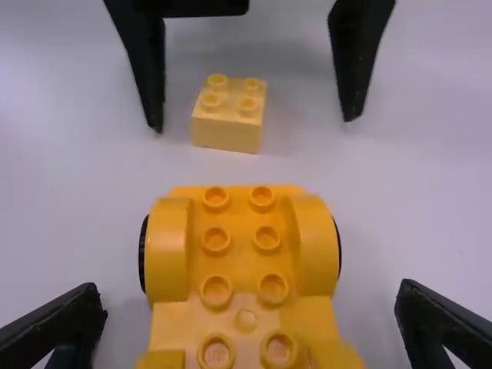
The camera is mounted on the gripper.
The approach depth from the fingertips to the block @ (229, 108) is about 7.1 centimeters.
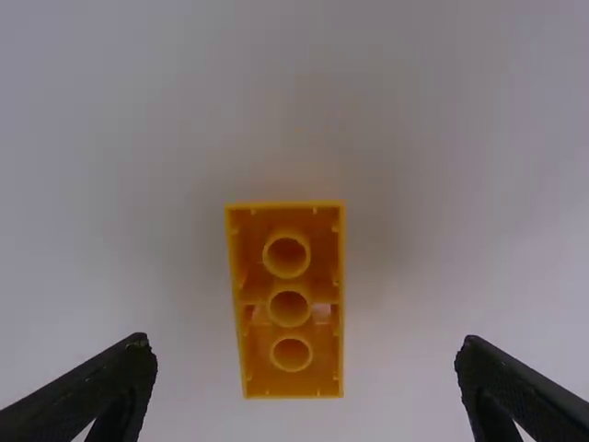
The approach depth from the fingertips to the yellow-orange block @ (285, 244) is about 1.7 centimeters.
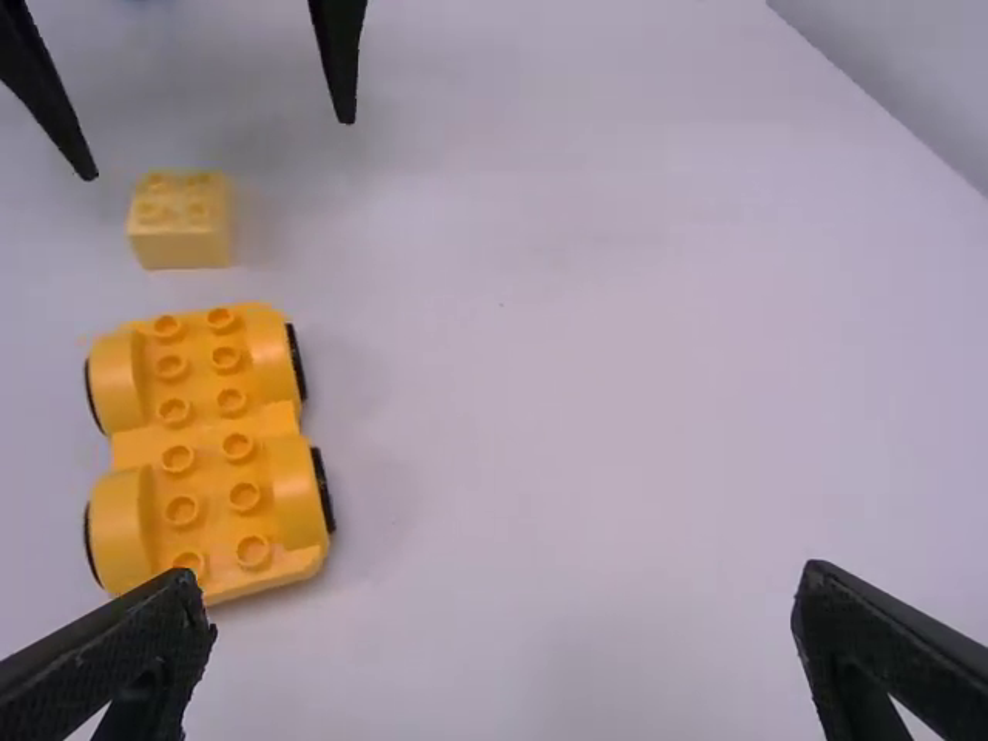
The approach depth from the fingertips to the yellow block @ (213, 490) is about 6.8 centimeters.
